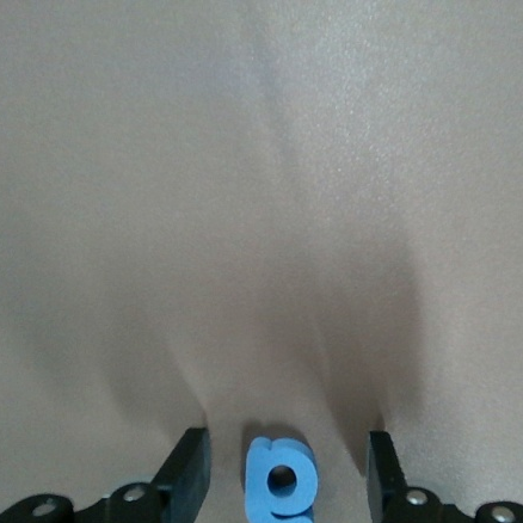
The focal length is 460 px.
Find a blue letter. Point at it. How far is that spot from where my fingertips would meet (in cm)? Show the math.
Where the fingertips would meet: pixel (287, 466), depth ≈ 16.4 cm
Blue letter: pixel (280, 508), depth ≈ 15.2 cm
Forward = object depth − fingertip depth = 15.2 − 16.4 = -1.2 cm
Right of the fingertips ≈ -0.2 cm
Down from the fingertips ≈ 0.9 cm
Straight-line distance = √(forward² + right² + down²) = √((-1.2)² + (-0.2)² + 0.9²) = 1.5 cm
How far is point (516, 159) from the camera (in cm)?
14.3
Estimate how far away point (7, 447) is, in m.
0.159
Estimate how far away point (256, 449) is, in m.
0.150
